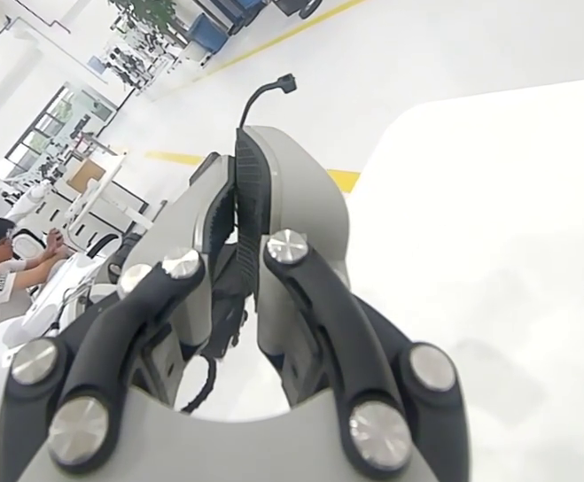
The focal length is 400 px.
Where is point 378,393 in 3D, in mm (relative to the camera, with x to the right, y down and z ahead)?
(13, 23, 72)

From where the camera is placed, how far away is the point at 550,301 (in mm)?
324

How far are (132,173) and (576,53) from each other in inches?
162.37

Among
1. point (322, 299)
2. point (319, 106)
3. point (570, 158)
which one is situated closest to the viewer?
point (322, 299)

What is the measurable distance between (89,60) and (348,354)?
6.920m

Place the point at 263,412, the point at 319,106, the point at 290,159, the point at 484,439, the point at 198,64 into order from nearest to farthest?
the point at 290,159
the point at 484,439
the point at 263,412
the point at 319,106
the point at 198,64

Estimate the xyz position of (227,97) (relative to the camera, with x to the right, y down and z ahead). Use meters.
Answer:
(-0.631, -1.402, 3.591)

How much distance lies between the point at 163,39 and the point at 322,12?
10.188 ft

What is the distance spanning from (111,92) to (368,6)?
476.6 cm

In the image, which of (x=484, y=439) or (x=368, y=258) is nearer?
(x=484, y=439)

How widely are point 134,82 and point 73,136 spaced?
1.248 metres

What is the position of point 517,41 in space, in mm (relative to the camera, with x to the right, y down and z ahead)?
(827, -751, 1467)

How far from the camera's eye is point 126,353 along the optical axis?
71 mm

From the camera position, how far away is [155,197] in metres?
3.477

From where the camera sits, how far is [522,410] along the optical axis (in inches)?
12.12

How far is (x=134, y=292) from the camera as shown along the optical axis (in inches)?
3.10

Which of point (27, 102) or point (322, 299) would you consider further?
point (27, 102)

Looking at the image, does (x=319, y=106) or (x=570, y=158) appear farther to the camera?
(x=319, y=106)

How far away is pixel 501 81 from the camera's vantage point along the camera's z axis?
4.713 ft

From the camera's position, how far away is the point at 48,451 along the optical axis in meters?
0.059

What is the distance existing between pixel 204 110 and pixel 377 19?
2.139m

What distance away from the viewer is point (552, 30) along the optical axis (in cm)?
137.7

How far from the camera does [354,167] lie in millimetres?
1774
